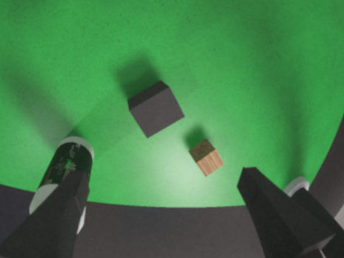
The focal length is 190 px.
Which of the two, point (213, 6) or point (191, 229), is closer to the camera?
point (213, 6)

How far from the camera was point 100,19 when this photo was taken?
0.543 feet

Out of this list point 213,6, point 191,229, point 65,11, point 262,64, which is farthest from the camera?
point 191,229

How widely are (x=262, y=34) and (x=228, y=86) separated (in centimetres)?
8.8

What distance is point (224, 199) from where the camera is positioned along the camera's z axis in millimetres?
319

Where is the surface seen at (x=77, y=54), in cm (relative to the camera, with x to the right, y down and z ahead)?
(-9.6, -7.8, 17.3)

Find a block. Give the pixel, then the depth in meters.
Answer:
(155,108), 0.179 meters

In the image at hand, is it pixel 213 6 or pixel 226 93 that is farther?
pixel 226 93

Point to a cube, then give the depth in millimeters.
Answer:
(206, 157), 230 millimeters

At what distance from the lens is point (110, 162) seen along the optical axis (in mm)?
233

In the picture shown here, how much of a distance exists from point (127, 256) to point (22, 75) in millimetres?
1665

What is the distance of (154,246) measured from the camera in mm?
1365

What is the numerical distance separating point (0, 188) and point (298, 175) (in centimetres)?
145.8

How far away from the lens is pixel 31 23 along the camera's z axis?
144 mm

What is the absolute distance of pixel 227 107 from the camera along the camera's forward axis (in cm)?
24.5

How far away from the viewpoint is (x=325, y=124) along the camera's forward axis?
33.1 cm

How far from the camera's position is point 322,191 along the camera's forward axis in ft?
6.220

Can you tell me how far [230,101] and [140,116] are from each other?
0.127 meters

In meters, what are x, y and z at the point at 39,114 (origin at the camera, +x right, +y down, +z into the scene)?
(-0.150, -0.017, 0.185)
